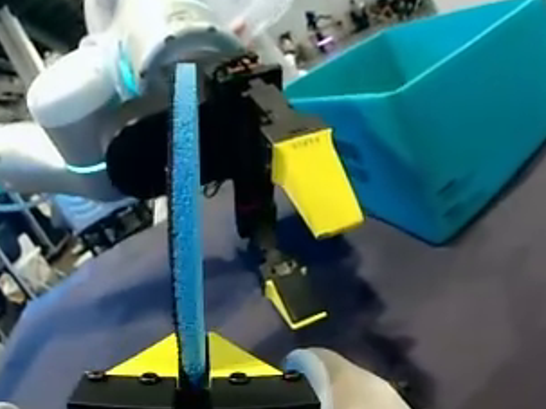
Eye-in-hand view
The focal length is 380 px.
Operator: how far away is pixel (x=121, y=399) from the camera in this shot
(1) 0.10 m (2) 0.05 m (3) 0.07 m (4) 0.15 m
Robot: (3) 0.07 m
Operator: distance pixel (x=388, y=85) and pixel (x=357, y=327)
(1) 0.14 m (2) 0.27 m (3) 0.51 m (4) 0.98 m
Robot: (3) 0.51 m
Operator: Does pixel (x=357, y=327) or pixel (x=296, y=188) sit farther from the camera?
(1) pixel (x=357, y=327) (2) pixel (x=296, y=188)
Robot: (1) pixel (x=357, y=327)
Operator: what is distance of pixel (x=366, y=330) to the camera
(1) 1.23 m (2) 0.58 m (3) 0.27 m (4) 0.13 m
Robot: (3) 0.27 m
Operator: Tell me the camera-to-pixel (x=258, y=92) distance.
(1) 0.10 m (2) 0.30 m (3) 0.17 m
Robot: (3) 0.17 m
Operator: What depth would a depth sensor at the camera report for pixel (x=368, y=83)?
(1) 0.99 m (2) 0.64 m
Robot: (2) 0.64 m
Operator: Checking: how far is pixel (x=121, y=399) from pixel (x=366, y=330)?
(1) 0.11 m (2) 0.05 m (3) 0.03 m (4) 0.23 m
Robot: (4) 0.23 m
